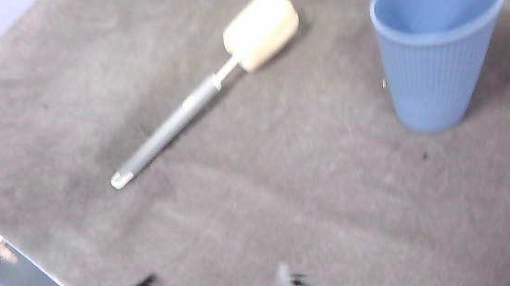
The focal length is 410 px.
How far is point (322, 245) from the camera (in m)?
0.34
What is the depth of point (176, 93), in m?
0.50
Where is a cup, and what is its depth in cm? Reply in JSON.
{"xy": [433, 28], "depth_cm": 33.0}
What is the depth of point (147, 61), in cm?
55.7
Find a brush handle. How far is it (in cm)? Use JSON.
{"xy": [210, 87], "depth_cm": 46.0}
